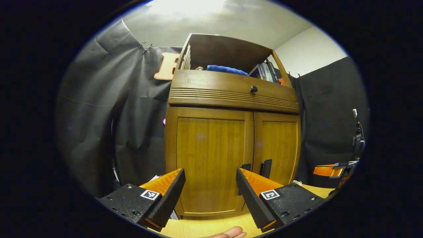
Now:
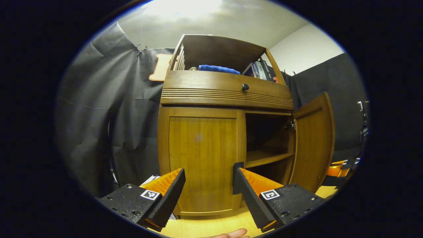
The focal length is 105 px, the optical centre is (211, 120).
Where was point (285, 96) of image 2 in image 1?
[291, 99]
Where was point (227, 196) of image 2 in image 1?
[231, 197]
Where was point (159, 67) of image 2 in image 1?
[164, 65]
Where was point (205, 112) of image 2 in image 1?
[214, 114]
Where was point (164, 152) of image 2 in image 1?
[171, 153]
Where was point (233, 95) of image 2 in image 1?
[241, 97]
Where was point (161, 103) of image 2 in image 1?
[169, 103]
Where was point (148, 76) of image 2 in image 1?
[153, 75]
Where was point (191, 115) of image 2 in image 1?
[200, 116]
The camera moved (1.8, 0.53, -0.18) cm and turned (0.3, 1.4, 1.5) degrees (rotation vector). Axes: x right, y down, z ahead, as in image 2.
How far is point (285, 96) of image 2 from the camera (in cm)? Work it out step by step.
Match in image 1: (291, 99)
Lens distortion: too large to triangulate
Depth by eye ≈ 37.2 cm
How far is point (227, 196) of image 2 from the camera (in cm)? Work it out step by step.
Match in image 1: (231, 197)
Lens distortion: too large to triangulate
Depth by eye ≈ 27.0 cm
